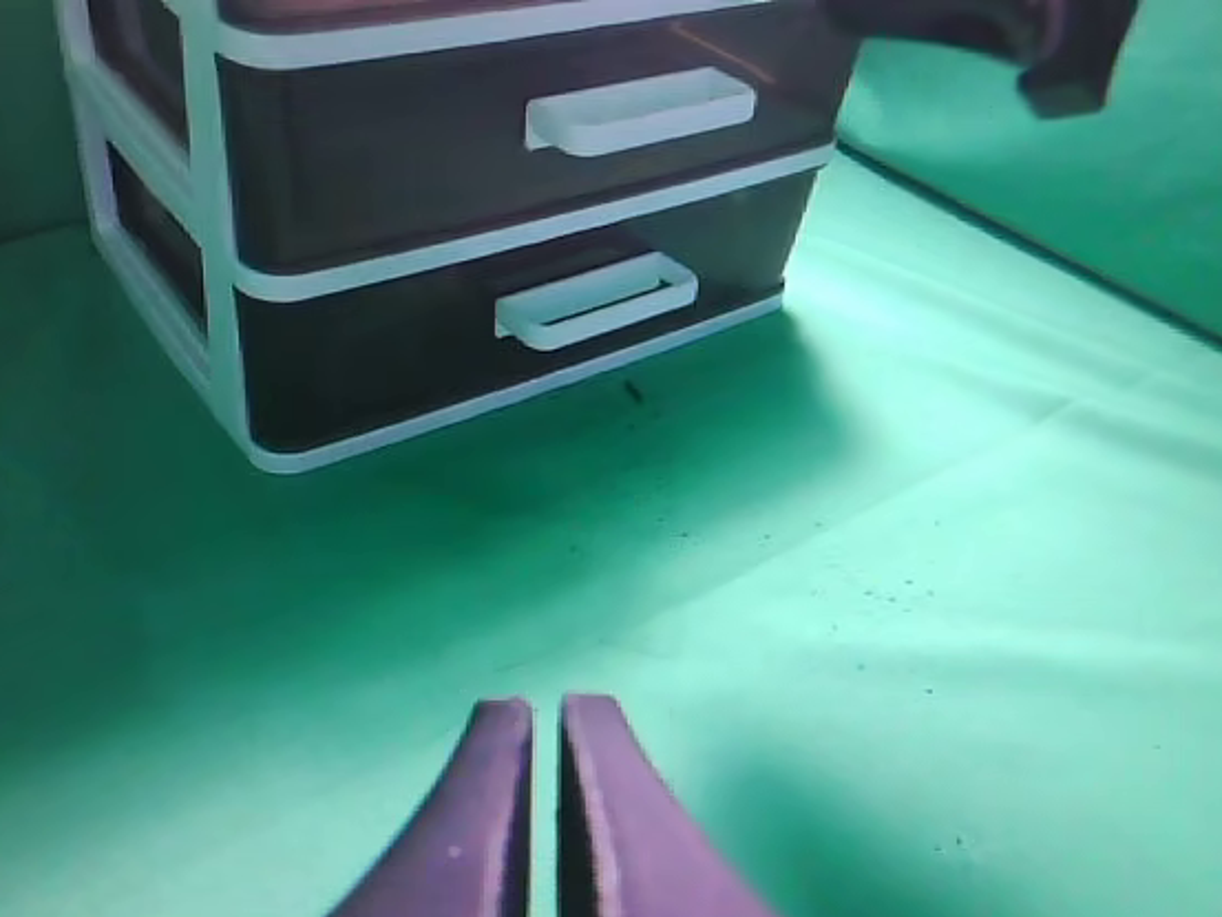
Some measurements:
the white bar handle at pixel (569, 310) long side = 0.10 metres.
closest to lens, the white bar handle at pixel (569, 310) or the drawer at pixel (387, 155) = The drawer.
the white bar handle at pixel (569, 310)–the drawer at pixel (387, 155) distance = 0.13 metres.
